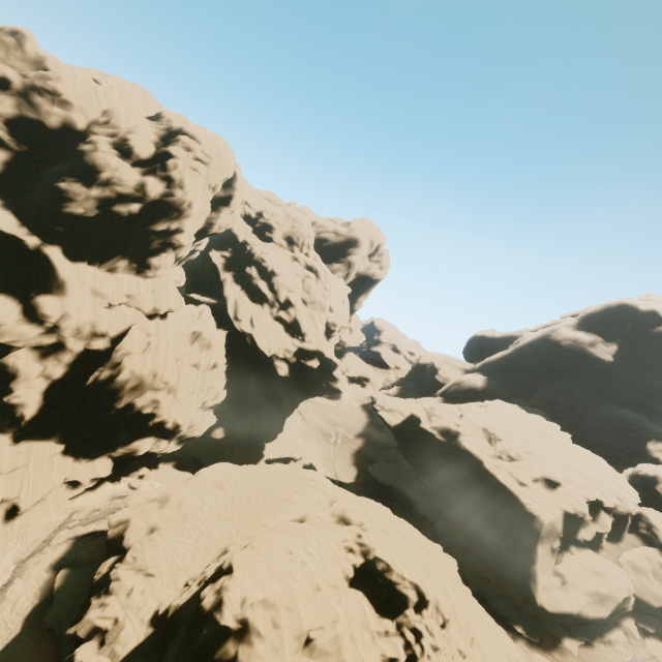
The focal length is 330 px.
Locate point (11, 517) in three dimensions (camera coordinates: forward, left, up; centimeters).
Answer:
(2500, 2410, -1410)

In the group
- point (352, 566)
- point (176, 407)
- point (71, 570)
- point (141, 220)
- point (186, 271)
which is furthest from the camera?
point (186, 271)

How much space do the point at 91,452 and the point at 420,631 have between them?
31590mm

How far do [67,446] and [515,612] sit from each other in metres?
46.4

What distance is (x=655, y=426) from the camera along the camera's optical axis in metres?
57.1

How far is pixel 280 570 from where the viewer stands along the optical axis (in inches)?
624

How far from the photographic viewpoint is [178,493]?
86.2 feet

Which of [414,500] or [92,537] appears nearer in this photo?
[92,537]

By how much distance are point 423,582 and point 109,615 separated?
1613 cm

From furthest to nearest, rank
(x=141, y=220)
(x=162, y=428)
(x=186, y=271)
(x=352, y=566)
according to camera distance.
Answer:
(x=186, y=271)
(x=162, y=428)
(x=141, y=220)
(x=352, y=566)

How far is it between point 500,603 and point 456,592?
16077 mm

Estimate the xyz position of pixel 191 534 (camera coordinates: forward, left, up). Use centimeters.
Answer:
(2175, 914, -1336)

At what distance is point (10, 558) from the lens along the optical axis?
23.2 meters

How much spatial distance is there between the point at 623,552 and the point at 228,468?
46655 millimetres

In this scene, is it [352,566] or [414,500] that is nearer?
[352,566]

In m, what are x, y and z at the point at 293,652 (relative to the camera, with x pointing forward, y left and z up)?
(13.66, 1.56, -13.26)

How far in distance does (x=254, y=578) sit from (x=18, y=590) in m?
19.1

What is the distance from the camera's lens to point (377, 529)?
21.4 m

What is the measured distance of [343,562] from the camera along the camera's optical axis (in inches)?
696

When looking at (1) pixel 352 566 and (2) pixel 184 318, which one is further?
(2) pixel 184 318

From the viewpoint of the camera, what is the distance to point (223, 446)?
1811 inches

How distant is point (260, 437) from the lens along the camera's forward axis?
52250 millimetres

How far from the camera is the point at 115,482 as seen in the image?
111 ft
